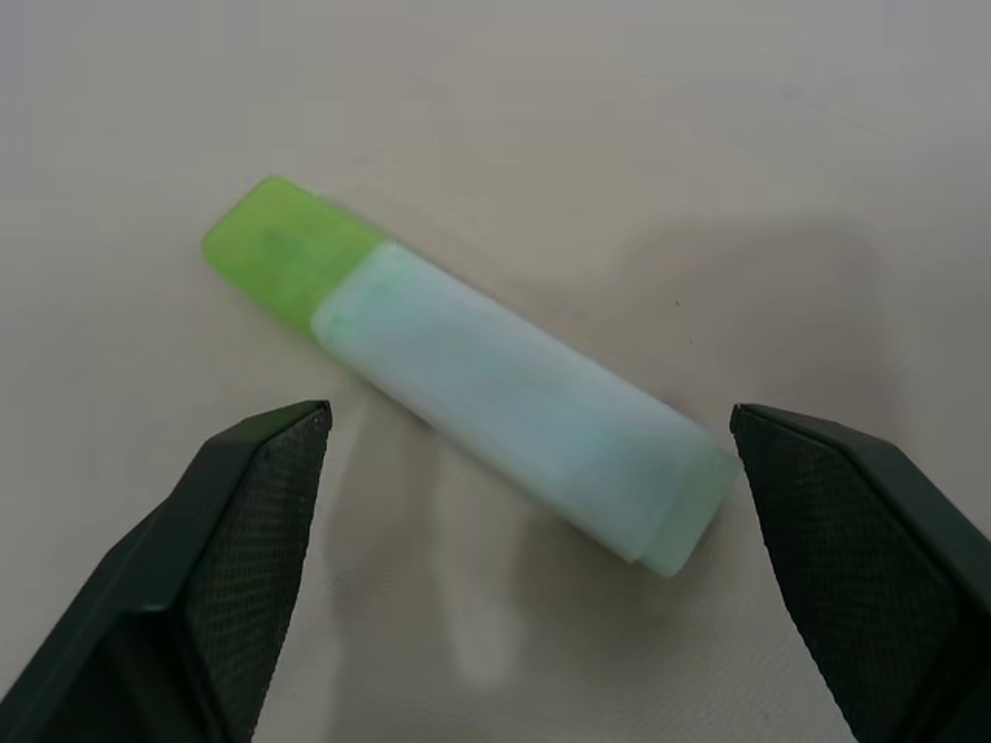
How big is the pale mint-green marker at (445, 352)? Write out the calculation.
Real size ≈ 10.7 cm
Opposite edges: (228, 212), (708, 522)
Size in the image = √((708 - 228)² + (522 - 212)²) = 571 px
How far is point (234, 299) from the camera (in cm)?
12.7
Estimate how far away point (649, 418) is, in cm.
10.0
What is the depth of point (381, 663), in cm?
9.8
